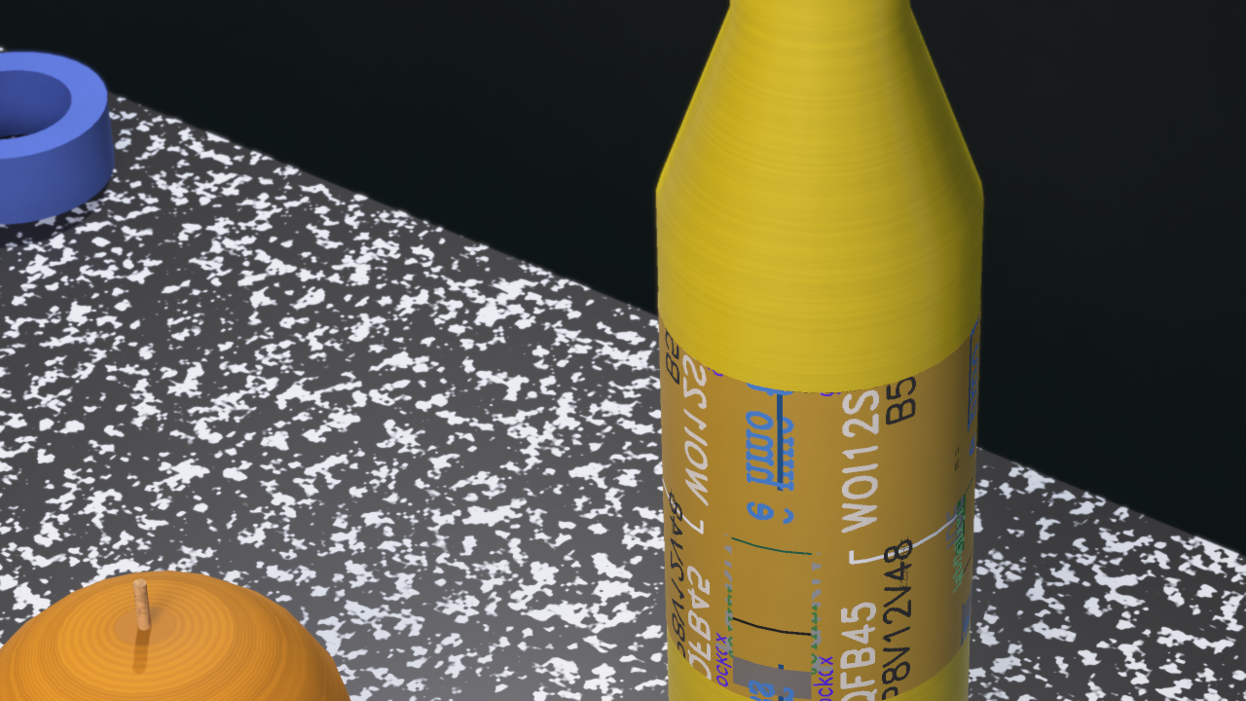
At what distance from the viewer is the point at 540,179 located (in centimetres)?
142.4

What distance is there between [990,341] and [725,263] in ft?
2.010

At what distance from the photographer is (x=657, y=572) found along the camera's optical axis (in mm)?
875

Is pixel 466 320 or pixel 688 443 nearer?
pixel 688 443

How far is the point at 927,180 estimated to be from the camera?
28.40 inches

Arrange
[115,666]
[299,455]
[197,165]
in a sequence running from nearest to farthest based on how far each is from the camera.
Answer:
[115,666] < [299,455] < [197,165]

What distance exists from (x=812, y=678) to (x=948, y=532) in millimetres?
38

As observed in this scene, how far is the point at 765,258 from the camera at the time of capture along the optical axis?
2.361 ft

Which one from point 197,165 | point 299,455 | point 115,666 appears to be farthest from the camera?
point 197,165

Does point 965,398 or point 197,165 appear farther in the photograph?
point 197,165

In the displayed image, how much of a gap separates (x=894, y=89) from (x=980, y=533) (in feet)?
0.631

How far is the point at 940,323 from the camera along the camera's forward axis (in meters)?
0.734

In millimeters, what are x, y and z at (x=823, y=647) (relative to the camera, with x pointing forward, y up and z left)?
(767, -56, -38)

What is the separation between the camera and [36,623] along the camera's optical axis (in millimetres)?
764

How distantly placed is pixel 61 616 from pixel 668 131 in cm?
63.5

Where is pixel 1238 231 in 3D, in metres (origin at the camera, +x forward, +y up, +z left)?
(1.239, 0.036, -0.188)

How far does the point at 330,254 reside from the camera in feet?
3.205

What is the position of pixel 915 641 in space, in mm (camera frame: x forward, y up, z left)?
(774, -55, -56)

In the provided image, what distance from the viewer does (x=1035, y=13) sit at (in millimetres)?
1246

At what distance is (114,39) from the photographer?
5.032 ft

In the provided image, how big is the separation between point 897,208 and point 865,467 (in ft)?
0.174

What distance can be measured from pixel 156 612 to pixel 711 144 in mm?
138
